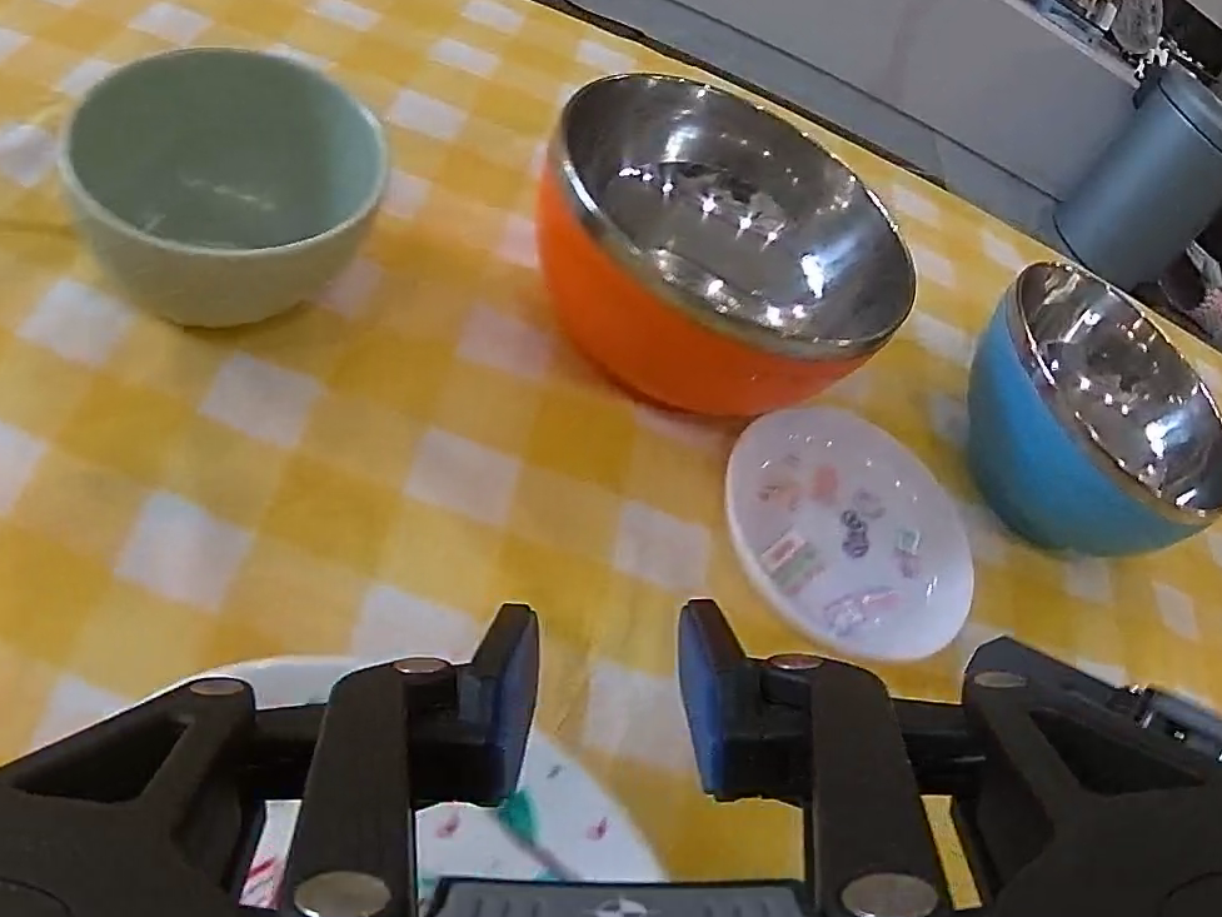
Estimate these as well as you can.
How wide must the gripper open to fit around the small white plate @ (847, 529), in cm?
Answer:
About 9.4cm.
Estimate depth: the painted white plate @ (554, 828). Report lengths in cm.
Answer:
Close to 18.7cm.
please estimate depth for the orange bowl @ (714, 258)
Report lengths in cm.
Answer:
The camera is 31.2cm from the orange bowl @ (714, 258).
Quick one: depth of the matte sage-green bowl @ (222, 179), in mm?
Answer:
It's about 268mm away.
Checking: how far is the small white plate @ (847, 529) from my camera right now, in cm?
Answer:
It's about 30.1cm away.
